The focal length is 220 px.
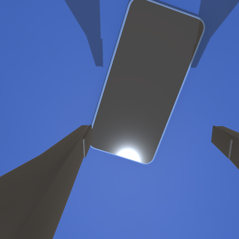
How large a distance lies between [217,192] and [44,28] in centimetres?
26.3

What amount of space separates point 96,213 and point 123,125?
0.394 feet

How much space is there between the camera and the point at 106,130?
24.0cm

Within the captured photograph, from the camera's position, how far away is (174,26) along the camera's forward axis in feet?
0.69

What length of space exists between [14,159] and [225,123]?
0.24 meters

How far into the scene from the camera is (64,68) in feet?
0.77

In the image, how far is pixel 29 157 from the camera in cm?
26.0

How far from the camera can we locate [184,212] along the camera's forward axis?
0.27 meters

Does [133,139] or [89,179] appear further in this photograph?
[89,179]

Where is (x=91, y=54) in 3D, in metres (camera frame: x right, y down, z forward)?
(-0.028, -0.067, 0.229)

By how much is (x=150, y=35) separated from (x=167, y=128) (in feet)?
0.32

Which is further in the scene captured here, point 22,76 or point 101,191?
point 101,191

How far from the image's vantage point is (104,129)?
24.0 centimetres

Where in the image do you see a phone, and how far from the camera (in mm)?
(145, 80), 225 mm

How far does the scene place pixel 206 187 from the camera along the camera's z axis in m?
0.26

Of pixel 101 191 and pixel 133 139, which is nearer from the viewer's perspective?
pixel 133 139

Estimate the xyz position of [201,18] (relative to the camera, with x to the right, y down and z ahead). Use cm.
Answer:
(8.0, -9.9, 21.7)

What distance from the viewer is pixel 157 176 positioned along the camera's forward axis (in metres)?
0.26
